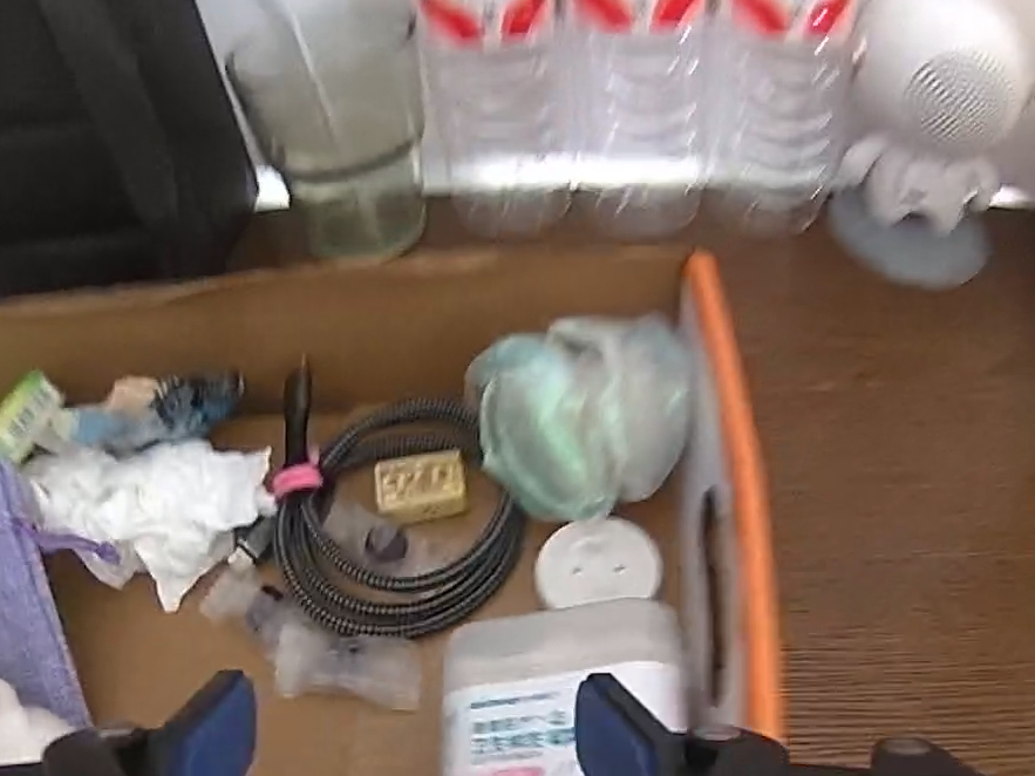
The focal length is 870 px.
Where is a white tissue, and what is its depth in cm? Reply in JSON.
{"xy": [170, 504], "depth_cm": 30.3}
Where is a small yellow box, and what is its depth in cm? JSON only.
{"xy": [417, 488], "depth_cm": 30.5}
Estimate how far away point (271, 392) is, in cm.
34.3
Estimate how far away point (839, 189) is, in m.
0.37
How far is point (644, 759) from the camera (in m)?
0.10
